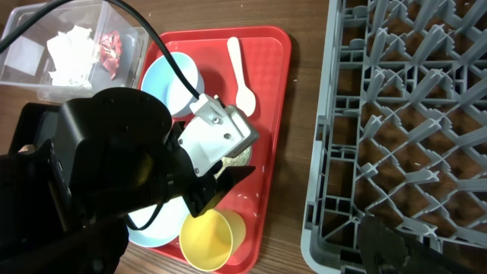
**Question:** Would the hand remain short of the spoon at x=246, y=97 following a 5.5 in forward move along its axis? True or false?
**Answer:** true

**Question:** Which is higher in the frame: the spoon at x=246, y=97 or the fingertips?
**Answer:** the spoon at x=246, y=97

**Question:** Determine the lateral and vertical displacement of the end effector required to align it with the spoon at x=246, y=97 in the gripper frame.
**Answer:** right: 0.2 in, down: 1.6 in

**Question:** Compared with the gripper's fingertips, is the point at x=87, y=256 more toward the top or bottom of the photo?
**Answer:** bottom

